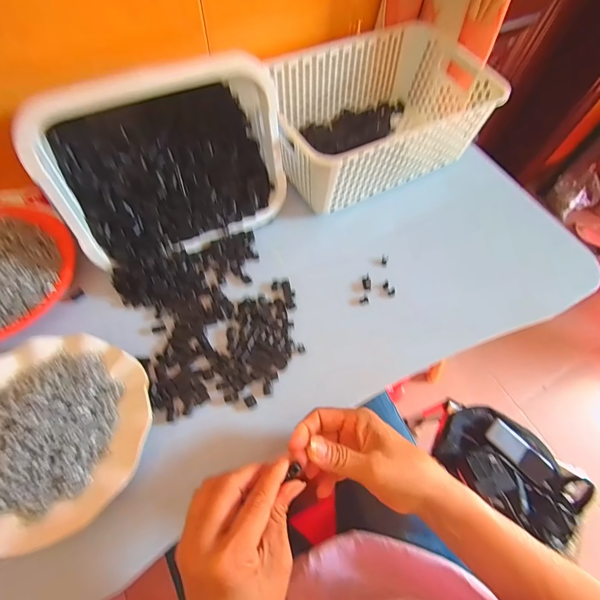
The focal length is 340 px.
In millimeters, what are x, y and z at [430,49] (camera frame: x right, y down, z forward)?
(200, -384, 517)

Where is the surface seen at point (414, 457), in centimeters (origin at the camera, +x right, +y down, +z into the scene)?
(9.7, 13.2, 28.4)

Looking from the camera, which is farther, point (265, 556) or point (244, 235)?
point (244, 235)

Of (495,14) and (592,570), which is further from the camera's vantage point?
(592,570)

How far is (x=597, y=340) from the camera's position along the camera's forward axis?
3.919 feet

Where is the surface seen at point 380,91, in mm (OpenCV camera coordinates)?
(137, -352, 572)

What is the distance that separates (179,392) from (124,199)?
22.7cm

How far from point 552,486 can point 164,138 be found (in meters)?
0.881

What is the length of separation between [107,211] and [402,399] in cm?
91.9

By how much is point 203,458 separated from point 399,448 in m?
0.195

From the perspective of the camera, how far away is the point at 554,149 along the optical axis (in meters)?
1.237

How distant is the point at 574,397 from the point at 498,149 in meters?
1.072

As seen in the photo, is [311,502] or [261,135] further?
[311,502]

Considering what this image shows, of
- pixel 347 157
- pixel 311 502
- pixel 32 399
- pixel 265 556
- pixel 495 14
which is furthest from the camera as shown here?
pixel 311 502

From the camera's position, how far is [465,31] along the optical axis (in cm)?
49.5

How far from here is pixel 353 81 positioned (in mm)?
536

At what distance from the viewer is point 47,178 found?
1.033ft

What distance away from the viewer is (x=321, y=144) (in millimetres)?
529

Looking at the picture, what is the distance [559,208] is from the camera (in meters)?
1.361

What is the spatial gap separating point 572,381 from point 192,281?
1654 mm

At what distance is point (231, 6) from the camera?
16.49 inches

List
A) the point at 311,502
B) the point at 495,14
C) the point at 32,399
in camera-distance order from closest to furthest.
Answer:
the point at 32,399 → the point at 495,14 → the point at 311,502

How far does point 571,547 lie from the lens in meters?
0.623
